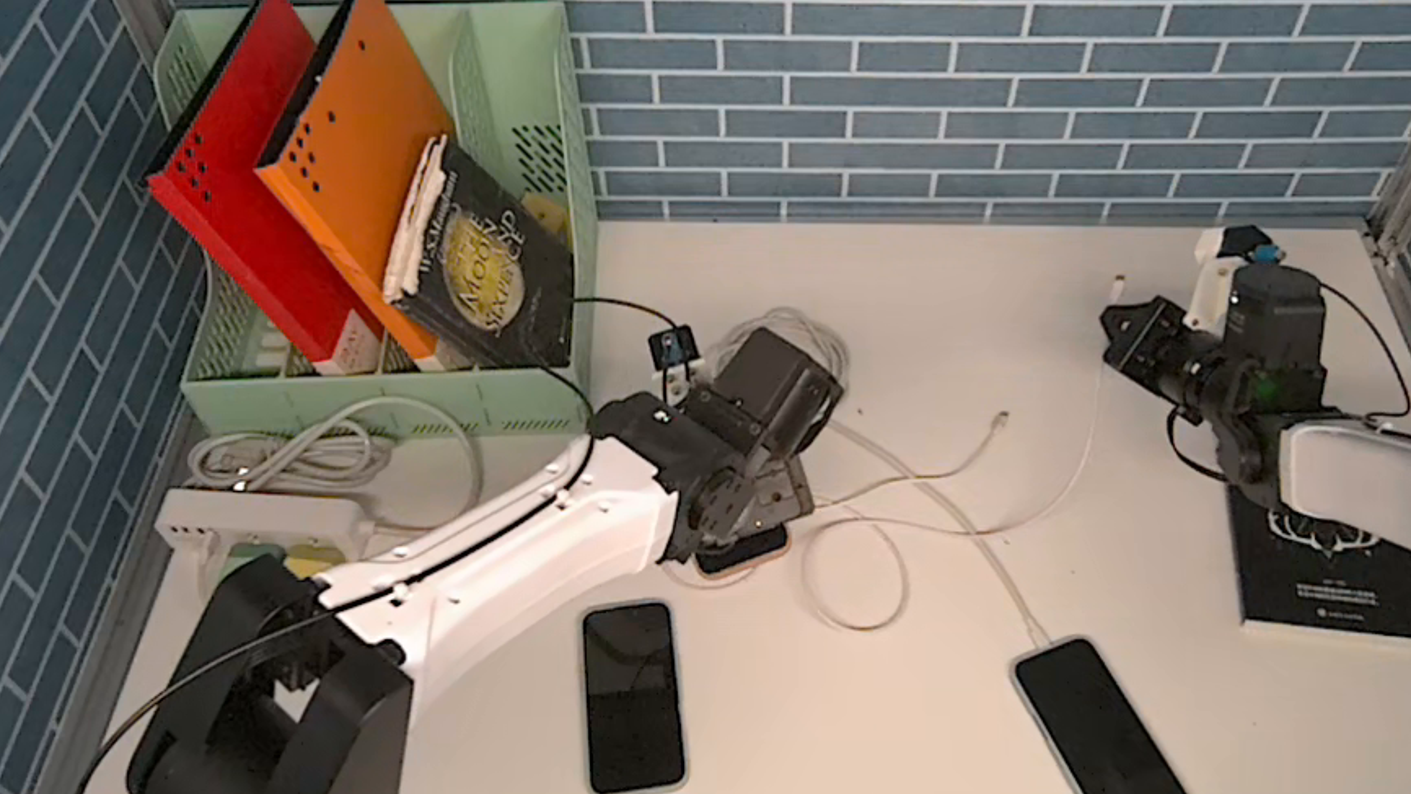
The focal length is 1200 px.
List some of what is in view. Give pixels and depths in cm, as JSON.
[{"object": "black phone dark case", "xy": [1077, 705], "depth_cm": 90.7}, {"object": "power strip white cord", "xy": [303, 452], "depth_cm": 100.9}, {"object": "red folder", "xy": [210, 172], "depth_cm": 87.6}, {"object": "Moon and Sixpence book", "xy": [481, 279], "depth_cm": 99.6}, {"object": "orange folder", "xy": [351, 158], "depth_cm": 95.4}]
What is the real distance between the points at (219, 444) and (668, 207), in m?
0.491
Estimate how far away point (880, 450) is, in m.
1.063
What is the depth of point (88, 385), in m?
0.991
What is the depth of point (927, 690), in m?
0.916
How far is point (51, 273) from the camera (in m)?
0.928
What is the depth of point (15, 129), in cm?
89.0
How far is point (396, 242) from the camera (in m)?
0.933
